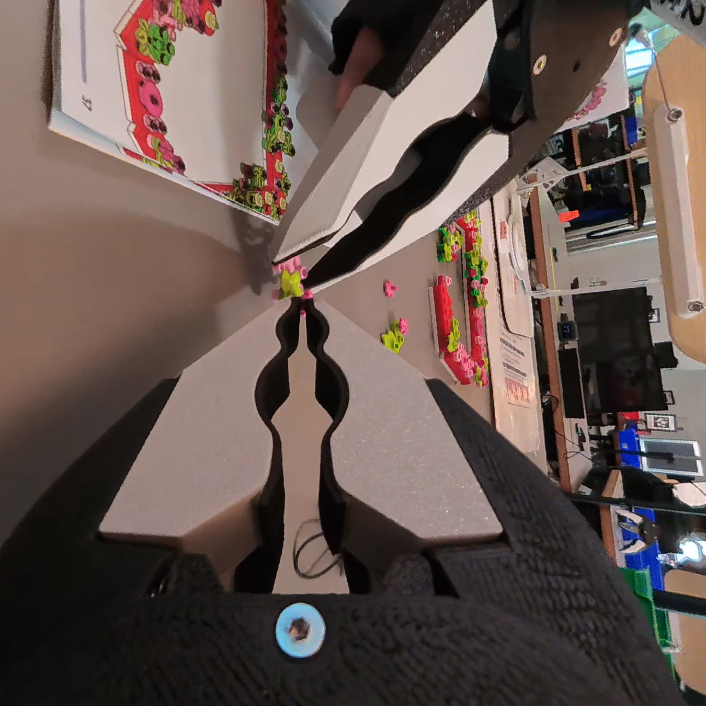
How far is point <77, 500> from me, looking through this camera in centimeters? Round it. Use a full sentence. Answer: The camera is separated from point <77, 500> by 7 centimeters.
How far is point <108, 266> from me, looking through this camera in centimeters? Round it. Use a full sentence. Answer: The camera is separated from point <108, 266> by 11 centimeters.
How far is point <662, 542> from me, looking through this camera in centimeters? Round it. Use a full sentence. Answer: The camera is separated from point <662, 542> by 266 centimeters.
